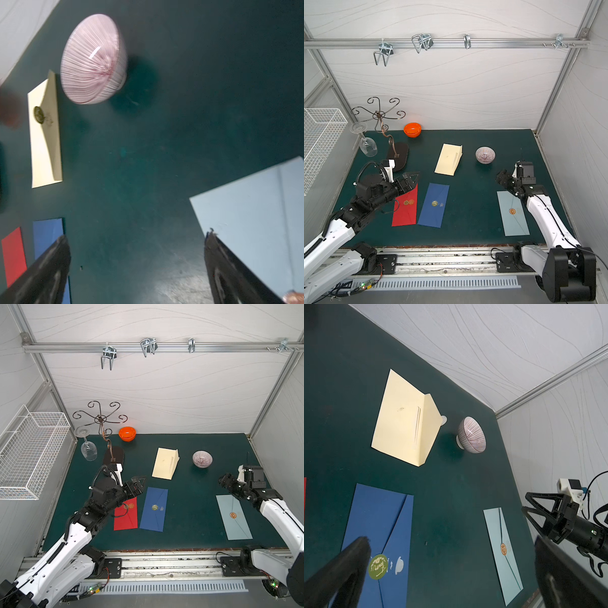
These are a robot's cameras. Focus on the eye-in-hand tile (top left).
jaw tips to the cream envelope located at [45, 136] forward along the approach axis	22.7 centimetres.
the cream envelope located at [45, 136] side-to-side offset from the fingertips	Left 16.5 centimetres.
